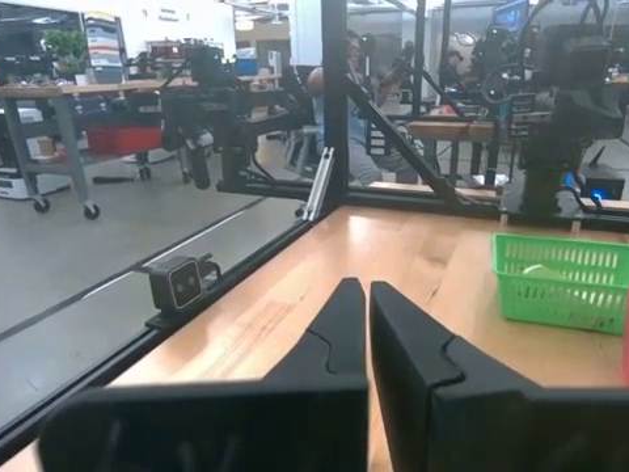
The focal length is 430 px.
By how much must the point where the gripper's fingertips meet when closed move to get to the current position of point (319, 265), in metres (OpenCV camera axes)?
(-0.010, 0.021, 0.461)

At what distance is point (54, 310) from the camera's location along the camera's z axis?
6.768 ft

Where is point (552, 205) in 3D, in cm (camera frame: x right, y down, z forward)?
(38.0, -4.9, 65.3)

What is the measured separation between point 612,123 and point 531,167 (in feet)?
0.736

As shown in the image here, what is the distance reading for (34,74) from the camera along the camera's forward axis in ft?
10.875

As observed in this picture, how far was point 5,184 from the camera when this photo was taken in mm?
3662

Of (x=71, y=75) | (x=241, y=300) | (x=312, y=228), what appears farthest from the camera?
(x=71, y=75)

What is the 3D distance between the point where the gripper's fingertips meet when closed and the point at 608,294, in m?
0.369

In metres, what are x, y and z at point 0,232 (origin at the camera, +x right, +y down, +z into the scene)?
(-2.195, -0.023, 3.083)

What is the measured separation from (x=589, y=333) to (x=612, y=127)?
0.228m

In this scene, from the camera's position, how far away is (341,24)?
0.698m

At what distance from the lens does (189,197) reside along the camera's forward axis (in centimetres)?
375.5

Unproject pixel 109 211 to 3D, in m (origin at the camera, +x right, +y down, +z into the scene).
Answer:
(-1.615, -0.192, 3.440)

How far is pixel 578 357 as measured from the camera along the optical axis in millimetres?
362

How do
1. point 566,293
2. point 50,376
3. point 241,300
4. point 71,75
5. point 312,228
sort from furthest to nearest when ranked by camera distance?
1. point 71,75
2. point 50,376
3. point 312,228
4. point 241,300
5. point 566,293

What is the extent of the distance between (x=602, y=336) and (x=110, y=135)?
3.746 meters

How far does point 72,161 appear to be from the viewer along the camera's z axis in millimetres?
3366

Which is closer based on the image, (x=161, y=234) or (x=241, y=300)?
(x=241, y=300)

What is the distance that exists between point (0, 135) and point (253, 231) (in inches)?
91.00

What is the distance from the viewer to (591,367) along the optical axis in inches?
13.73

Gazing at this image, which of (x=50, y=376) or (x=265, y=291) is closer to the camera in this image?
(x=265, y=291)

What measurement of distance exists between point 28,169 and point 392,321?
411.0 cm

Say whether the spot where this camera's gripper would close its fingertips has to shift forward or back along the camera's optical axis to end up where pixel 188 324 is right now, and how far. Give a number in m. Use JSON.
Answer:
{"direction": "forward", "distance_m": 0.334}

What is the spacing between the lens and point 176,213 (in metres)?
3.352

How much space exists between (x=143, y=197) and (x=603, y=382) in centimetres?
387.5

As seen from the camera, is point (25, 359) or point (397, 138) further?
point (25, 359)

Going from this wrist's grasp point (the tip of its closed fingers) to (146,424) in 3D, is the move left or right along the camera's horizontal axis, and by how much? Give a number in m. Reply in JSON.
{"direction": "left", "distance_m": 0.031}
